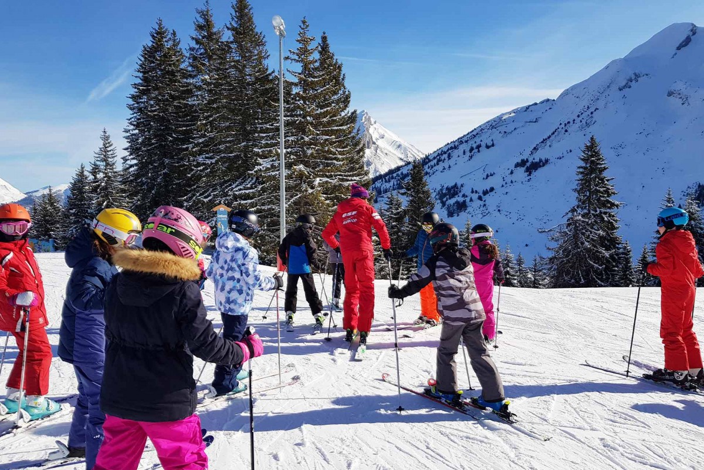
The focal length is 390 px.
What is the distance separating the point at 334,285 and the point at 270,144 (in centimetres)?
1608

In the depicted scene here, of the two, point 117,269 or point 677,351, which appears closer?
point 117,269

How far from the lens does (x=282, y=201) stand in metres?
14.6

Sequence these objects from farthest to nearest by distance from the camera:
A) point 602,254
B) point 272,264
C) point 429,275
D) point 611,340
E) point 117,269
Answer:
point 602,254, point 272,264, point 611,340, point 429,275, point 117,269

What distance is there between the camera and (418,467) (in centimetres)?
305

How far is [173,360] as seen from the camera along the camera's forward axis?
2.11 meters

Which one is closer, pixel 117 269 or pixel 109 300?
pixel 109 300

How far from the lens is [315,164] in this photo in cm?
2259

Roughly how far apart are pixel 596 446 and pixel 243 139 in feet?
82.9

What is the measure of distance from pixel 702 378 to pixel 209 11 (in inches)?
1412

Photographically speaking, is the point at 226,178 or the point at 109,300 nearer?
the point at 109,300

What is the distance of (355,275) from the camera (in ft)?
20.7

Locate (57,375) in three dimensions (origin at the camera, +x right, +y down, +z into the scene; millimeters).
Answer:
(-3763, 1797, 4938)

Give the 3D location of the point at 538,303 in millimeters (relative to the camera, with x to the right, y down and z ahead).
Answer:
(4960, 1820, 10281)

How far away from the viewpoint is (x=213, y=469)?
9.78 feet

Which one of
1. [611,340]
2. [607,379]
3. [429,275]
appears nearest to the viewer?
[429,275]

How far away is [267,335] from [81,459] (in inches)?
147

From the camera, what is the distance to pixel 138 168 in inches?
1171

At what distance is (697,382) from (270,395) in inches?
207

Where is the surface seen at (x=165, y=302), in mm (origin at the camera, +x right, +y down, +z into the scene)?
(-994, 361, 2055)

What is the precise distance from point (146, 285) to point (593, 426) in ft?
13.5

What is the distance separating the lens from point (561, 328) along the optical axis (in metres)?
7.94

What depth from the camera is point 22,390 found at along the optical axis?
12.2 ft
